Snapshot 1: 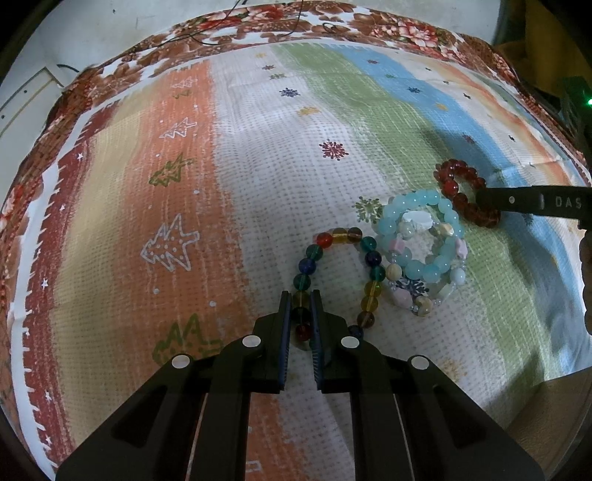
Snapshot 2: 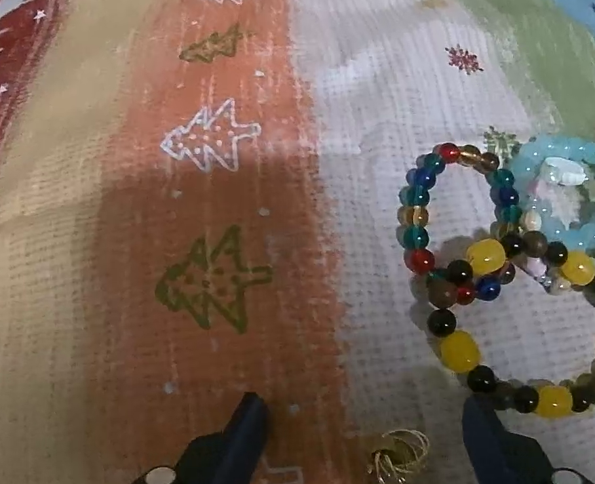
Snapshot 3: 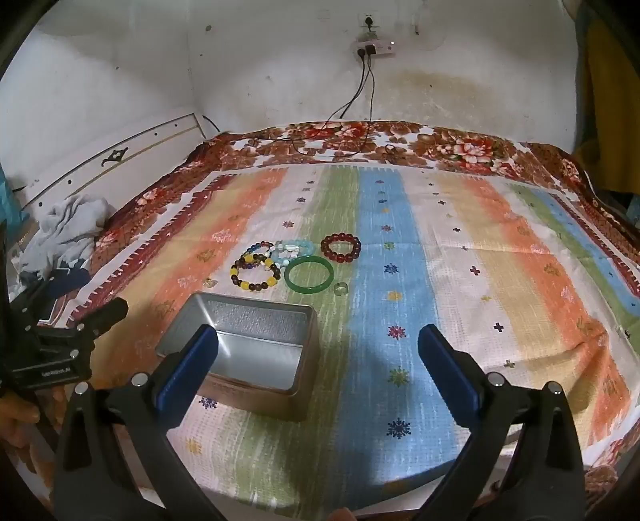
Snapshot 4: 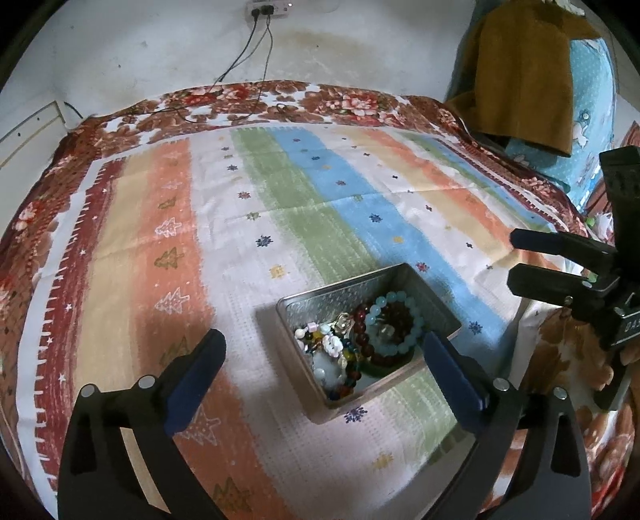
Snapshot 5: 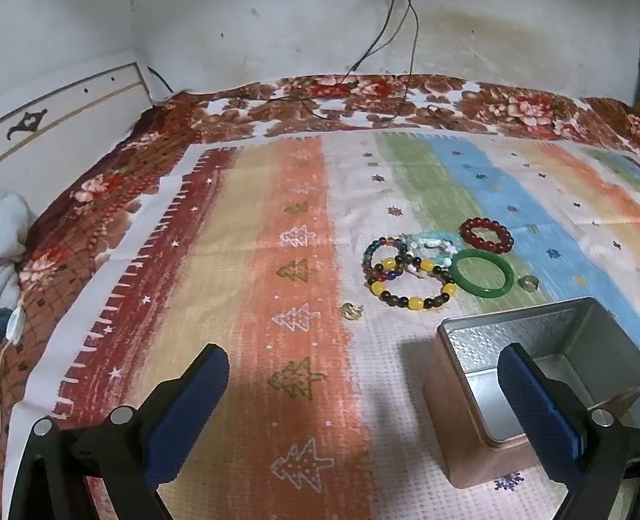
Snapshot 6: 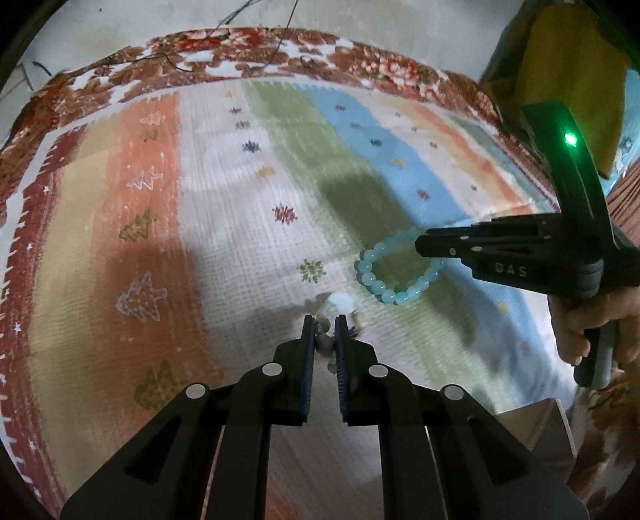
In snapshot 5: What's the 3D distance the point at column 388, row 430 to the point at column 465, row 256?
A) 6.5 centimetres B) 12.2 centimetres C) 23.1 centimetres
C

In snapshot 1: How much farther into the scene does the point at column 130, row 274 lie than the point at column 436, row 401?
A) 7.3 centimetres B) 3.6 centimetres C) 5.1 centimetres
A

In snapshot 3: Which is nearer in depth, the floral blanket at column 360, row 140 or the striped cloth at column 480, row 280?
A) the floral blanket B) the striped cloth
B

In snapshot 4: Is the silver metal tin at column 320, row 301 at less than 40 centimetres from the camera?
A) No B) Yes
B

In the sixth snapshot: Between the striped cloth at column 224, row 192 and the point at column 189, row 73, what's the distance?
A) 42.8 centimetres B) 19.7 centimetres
A

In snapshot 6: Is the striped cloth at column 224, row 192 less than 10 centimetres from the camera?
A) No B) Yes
A

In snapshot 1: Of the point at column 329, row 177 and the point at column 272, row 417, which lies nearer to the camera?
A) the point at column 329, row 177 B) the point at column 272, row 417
B

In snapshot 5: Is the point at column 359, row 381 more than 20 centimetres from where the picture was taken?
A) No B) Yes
B

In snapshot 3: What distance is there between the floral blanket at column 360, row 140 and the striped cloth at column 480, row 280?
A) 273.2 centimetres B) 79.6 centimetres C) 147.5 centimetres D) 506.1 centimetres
B

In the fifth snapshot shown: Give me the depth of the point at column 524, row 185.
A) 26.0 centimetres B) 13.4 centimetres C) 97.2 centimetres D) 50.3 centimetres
D

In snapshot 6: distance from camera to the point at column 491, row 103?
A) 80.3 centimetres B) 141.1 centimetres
A

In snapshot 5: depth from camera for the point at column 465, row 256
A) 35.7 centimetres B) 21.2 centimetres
A

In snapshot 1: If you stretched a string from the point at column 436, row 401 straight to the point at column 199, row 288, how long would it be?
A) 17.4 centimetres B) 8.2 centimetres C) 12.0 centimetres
C

